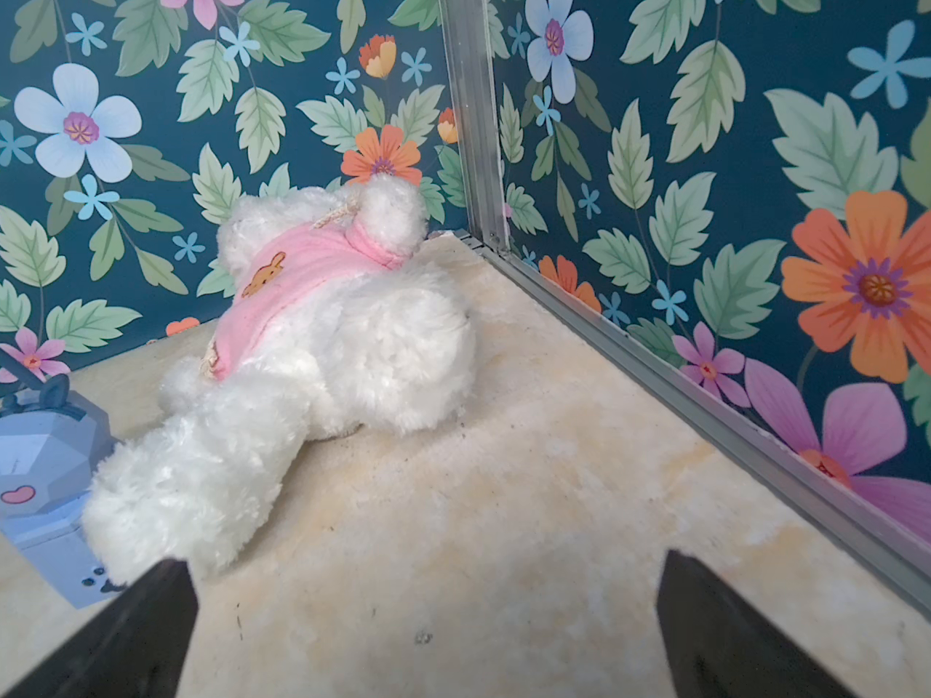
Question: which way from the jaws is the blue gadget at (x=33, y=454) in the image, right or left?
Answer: left

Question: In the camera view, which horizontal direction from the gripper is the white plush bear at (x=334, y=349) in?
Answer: left

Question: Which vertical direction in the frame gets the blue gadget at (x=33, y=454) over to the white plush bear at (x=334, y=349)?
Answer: up

